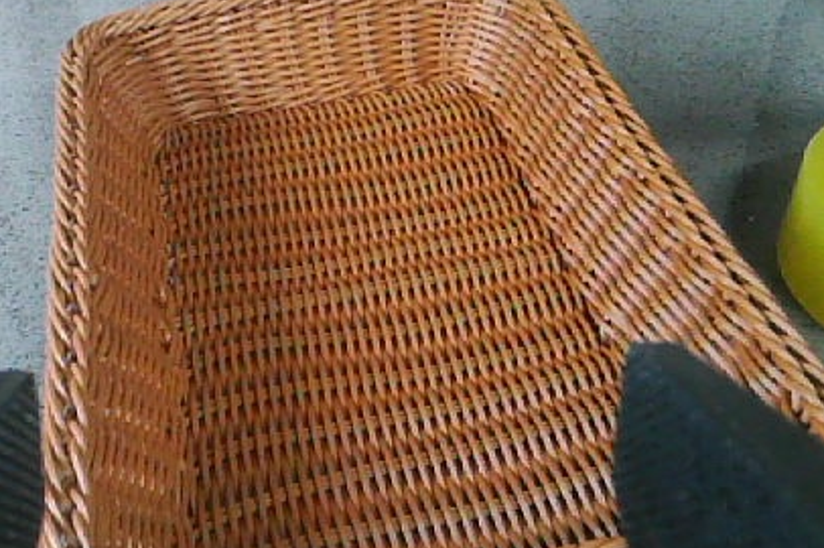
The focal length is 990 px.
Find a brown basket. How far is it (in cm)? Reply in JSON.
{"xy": [374, 222], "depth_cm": 45.6}
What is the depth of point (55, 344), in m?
0.339
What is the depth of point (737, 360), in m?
0.340
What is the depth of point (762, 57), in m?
0.561
